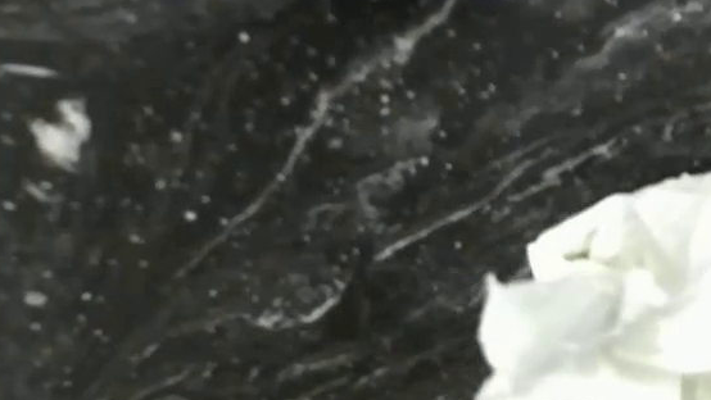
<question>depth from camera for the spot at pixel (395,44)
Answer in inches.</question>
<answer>Roughly 5.9 inches from the viewpoint.</answer>
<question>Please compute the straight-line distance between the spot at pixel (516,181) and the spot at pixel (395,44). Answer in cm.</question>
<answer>~3.3 centimetres</answer>
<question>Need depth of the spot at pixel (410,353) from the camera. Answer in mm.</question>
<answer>It's 188 millimetres away.</answer>
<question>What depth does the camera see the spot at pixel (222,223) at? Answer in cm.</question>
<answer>The camera is 16.8 centimetres from the spot at pixel (222,223).</answer>
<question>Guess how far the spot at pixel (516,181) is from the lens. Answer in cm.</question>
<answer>Maybe 16.6 centimetres.</answer>
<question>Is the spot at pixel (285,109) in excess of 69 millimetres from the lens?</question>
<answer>yes</answer>
